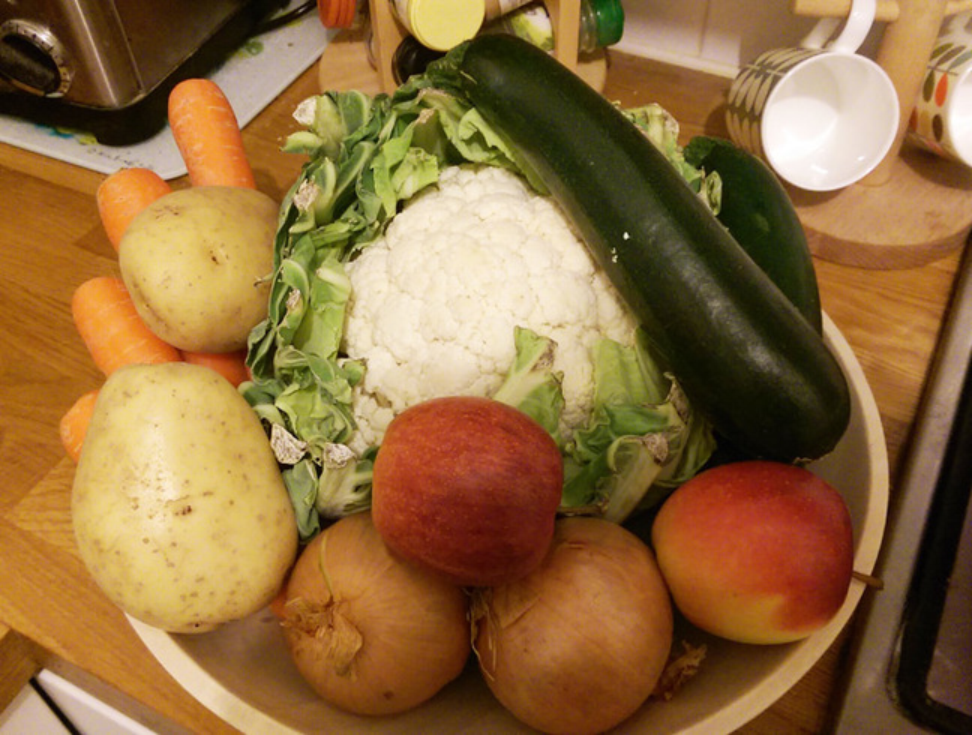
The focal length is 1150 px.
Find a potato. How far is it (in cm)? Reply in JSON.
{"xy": [180, 498], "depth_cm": 44.9}
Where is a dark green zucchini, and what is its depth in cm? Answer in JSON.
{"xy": [665, 257], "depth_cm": 47.7}
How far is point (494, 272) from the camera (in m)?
0.512
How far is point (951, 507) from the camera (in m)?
0.505
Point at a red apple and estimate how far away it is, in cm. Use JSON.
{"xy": [756, 551], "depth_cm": 42.9}
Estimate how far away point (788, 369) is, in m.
0.460
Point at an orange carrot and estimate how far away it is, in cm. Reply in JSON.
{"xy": [209, 135], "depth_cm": 59.6}
